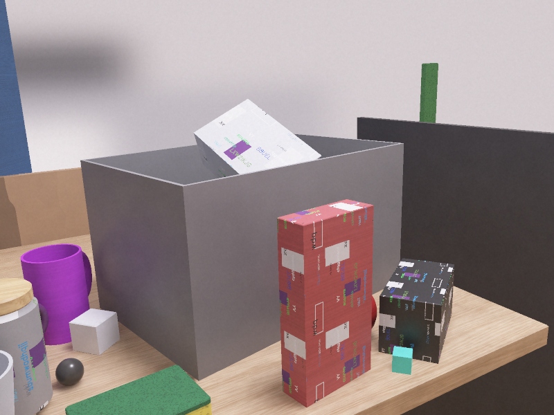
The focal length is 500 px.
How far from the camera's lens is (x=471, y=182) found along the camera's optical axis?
112.7cm

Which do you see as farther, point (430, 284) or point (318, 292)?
point (430, 284)

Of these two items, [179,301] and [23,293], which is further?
[179,301]

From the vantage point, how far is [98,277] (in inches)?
28.37

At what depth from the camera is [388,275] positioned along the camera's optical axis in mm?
775

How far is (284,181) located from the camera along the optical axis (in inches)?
23.27

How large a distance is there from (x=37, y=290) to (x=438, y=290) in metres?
0.486

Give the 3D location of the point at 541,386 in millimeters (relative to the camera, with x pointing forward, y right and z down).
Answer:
(1056, 555, 376)

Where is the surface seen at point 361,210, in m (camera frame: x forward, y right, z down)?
(0.504, 0.085, 0.003)

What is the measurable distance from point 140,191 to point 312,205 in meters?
0.209

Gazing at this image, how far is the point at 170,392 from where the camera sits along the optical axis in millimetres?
470

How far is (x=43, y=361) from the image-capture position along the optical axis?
508 mm

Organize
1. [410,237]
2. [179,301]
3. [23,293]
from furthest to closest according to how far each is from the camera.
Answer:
[410,237] → [179,301] → [23,293]

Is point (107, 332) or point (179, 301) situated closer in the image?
point (179, 301)

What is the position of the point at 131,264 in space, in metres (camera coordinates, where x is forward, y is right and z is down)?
(0.625, -0.181, 0.071)

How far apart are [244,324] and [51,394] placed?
0.215 metres

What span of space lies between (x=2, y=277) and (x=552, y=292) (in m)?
1.033

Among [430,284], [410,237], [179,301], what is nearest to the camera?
[179,301]

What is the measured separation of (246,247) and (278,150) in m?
0.170

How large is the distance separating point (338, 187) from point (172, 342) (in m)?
0.282

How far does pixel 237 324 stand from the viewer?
0.578 m

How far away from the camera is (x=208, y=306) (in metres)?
0.545

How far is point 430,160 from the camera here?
122.2cm
